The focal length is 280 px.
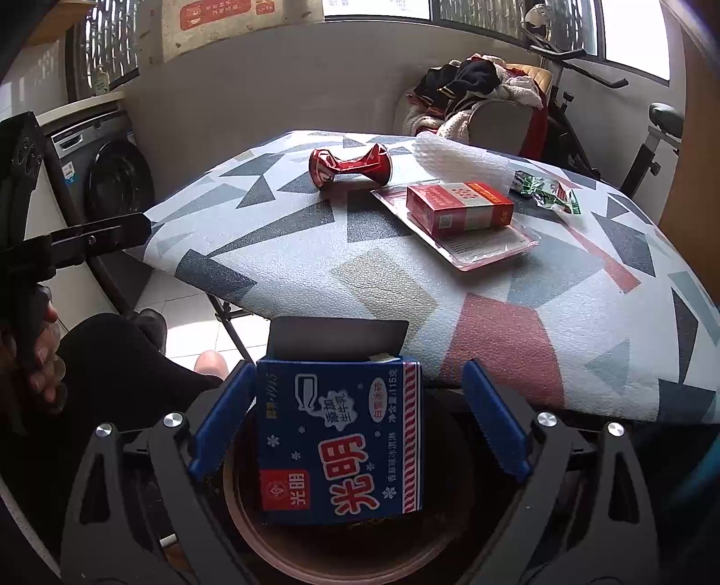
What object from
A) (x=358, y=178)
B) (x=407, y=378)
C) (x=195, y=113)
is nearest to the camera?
(x=407, y=378)

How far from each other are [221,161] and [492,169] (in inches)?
53.93

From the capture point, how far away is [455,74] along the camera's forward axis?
86.4 centimetres

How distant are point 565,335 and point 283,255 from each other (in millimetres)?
237

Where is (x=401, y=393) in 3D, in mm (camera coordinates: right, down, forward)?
(18, 45, 112)

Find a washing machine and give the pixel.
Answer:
(107, 167)

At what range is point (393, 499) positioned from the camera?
0.097 metres

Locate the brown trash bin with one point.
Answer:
(278,554)

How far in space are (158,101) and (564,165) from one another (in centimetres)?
198.2

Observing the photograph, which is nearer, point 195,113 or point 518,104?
point 518,104

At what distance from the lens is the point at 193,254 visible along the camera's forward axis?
25.6 centimetres

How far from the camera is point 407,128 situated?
1026mm

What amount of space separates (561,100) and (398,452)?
4.789 ft

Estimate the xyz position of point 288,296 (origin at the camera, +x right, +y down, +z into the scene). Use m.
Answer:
(-0.054, 0.006, 0.203)

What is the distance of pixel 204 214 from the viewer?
0.328 metres

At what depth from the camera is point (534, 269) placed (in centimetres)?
20.7

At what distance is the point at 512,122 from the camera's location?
0.757 metres

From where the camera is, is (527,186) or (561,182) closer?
(527,186)

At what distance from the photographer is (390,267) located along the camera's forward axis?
8.58 inches

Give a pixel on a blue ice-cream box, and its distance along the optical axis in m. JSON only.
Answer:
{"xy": [341, 441], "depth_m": 0.101}
